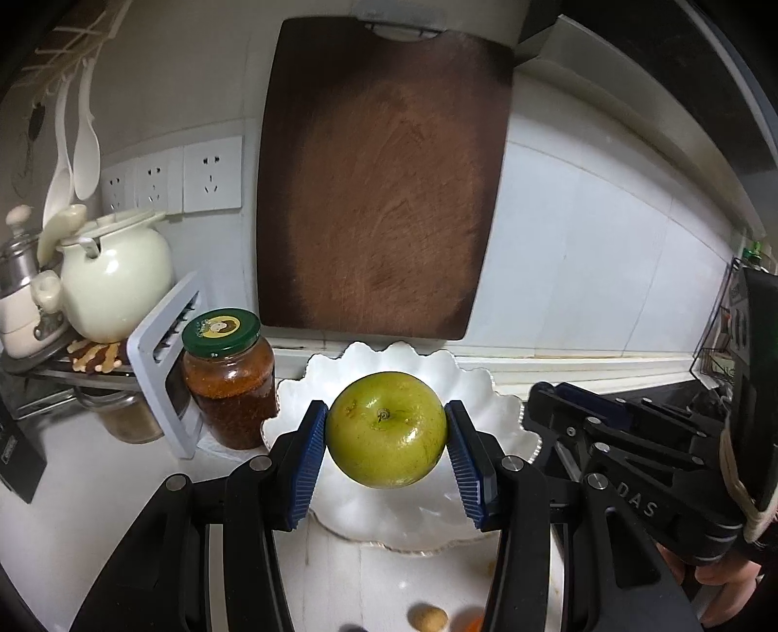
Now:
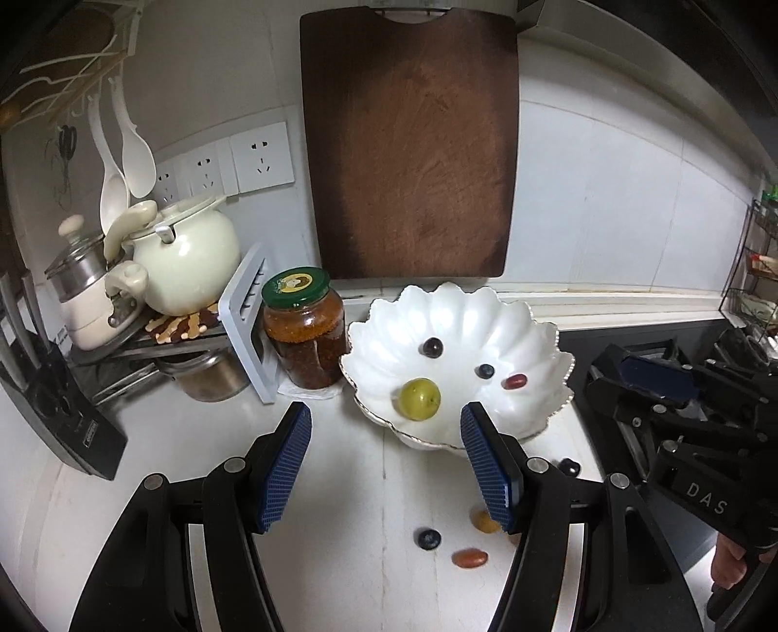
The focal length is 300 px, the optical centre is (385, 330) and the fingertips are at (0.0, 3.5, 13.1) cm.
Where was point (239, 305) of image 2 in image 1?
[153, 344]
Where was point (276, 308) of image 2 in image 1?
[194, 355]
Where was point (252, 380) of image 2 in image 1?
[165, 432]
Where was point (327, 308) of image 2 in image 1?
[254, 361]
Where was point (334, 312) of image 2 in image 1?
[262, 366]
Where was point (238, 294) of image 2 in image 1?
[152, 332]
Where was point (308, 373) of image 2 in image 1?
[228, 432]
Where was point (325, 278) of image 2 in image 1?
[254, 326]
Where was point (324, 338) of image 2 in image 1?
[248, 395]
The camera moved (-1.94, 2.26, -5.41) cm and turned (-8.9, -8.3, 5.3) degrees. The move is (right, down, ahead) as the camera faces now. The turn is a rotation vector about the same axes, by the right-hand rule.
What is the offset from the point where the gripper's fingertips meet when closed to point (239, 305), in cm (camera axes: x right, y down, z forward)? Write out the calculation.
Same point in image 1: (153, 344)
Lens distortion: too large to triangulate
Depth ≈ 29.2 cm
Right of the camera ≈ -15.6 cm
Down from the camera ≈ -2.7 cm
From the fingertips = (right, down, depth) - fingertips = (-15.6, -2.7, 29.2) - (0.0, 3.5, 13.1) = (-15.6, -6.2, 16.1) cm
If I closed now, would that point be between the fingertips? no
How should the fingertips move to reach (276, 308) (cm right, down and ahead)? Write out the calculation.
Same point in image 1: (194, 355)
Lens distortion: too large to triangulate
Depth ≈ 31.3 cm
Right of the camera ≈ -12.0 cm
Down from the camera ≈ -2.4 cm
From the fingertips = (right, down, depth) - fingertips = (-12.0, -2.4, 31.3) - (0.0, 3.5, 13.1) = (-12.0, -5.9, 18.2) cm
If I closed now, would that point be between the fingertips? no
